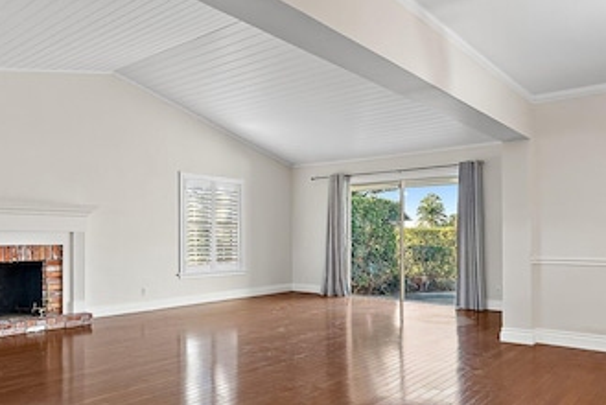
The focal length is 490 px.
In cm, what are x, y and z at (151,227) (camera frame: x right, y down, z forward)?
(-228, 42, 773)

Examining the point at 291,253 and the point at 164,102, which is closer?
the point at 164,102

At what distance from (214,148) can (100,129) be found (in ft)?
6.49

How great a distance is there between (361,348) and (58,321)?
3.93 metres

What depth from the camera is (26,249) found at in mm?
6375

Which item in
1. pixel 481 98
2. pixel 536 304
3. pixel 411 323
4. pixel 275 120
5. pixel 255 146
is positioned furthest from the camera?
pixel 255 146

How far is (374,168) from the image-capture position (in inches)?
345

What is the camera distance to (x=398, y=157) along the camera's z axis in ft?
28.0

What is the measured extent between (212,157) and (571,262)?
19.5 ft

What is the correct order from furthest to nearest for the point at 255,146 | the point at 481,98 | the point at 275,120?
1. the point at 255,146
2. the point at 275,120
3. the point at 481,98

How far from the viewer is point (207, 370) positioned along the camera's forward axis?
415 centimetres

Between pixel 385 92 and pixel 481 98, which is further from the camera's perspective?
pixel 385 92

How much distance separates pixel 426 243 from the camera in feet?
26.7

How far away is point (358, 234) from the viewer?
9067 millimetres

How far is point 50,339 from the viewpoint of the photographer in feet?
18.3

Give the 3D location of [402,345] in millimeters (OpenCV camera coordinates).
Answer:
(1070, 1524, 4967)

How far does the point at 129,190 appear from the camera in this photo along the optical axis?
7507 mm

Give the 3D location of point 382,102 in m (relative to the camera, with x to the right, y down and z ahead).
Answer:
(1.09, -1.31, 6.53)

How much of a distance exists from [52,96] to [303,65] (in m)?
3.36

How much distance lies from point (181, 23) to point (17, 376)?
3.57 meters

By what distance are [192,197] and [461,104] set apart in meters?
5.44

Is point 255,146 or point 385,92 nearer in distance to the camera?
point 385,92

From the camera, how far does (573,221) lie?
4.79 m
